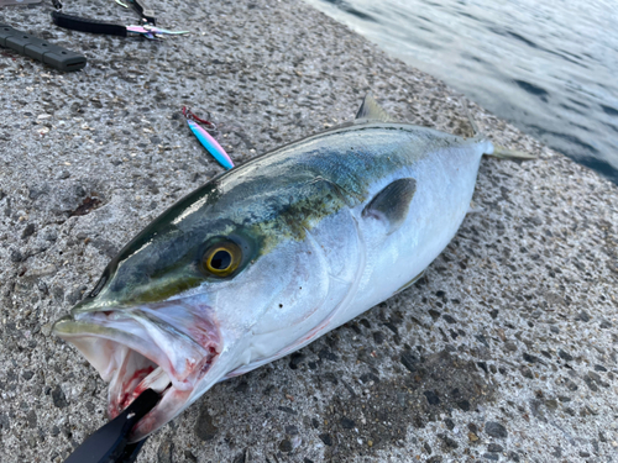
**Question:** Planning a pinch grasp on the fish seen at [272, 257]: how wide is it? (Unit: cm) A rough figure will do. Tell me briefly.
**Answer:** My estimate is 17 cm.

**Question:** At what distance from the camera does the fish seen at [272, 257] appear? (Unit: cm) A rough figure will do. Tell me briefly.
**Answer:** Looks like 43 cm.

